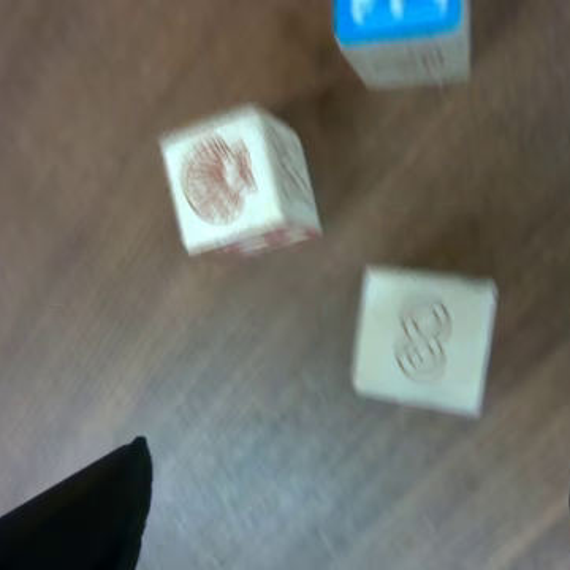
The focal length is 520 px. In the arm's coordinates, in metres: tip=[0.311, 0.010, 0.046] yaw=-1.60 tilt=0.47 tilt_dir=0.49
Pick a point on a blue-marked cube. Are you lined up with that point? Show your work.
Blue-marked cube: at (402, 37)
Spot straight below the gripper: (409, 399)
Offset right in the image ≈ 0.002 m
Offset up in the image ≈ 0.091 m
Image right, in the arm's axes = (cos(yaw), sin(yaw)) = (cos(-1.60), sin(-1.60)) = (-0.029, -1.000)
Image up, in the arm's axes = (-sin(yaw), cos(yaw)) = (1.000, -0.029)
Move = offset right × image right + offset up × image up = 0.002 × (-0.029, -1.000) + 0.091 × (1.000, -0.029) = (0.091, -0.005) m
New position = tip + move = (0.311, 0.010) + (0.091, -0.005) = (0.402, 0.005) m
Distance to move = √(0.091² + (-0.005)²) = 0.091 m
Lined up (within 0.02 m)? 0.091 ≥ 0.02, so no
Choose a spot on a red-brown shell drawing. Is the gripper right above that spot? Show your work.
Red-brown shell drawing: at (219, 182)
Spot straight below the gripper: (409, 399)
Offset right in the image ≈ -0.045 m
Offset up in the image ≈ 0.060 m
Image right, in the arm's axes = (cos(yaw), sin(yaw)) = (cos(-1.60), sin(-1.60)) = (-0.029, -1.000)
Image up, in the arm's axes = (-sin(yaw), cos(yaw)) = (1.000, -0.029)
Move = offset right × image right + offset up × image up = -0.045 × (-0.029, -1.000) + 0.060 × (1.000, -0.029) = (0.061, 0.043) m
New position = tip + move = (0.311, 0.010) + (0.061, 0.043) = (0.372, 0.053) m
Distance to move = √(0.061² + 0.043²) = 0.075 m
Lined up (within 0.02 m)? 0.075 ≥ 0.02, so no
